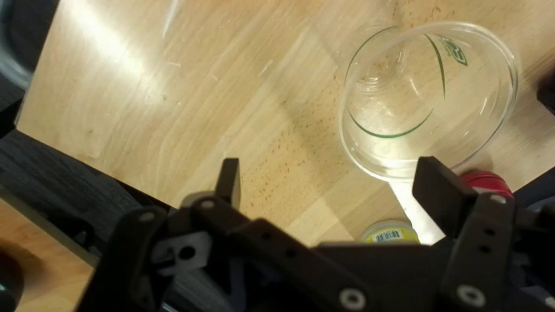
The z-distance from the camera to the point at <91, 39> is 26cm.
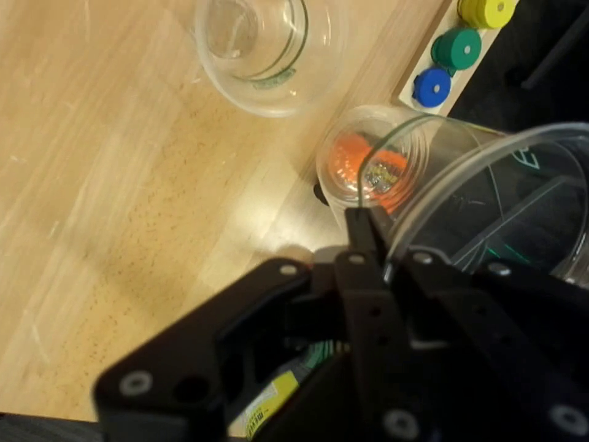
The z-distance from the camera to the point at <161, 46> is 35cm.
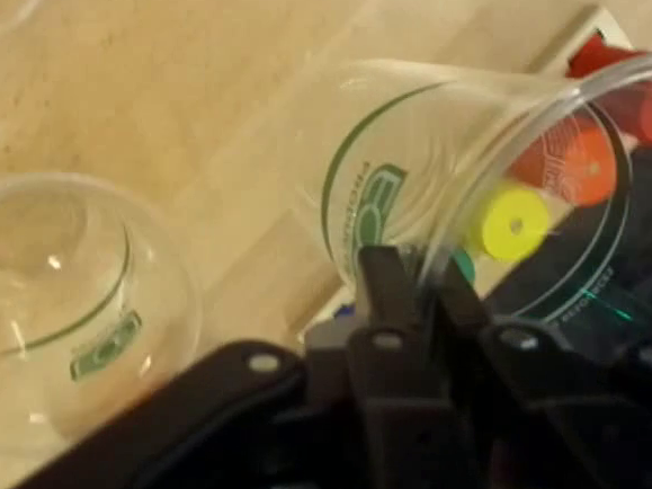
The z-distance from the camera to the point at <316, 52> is 36cm.
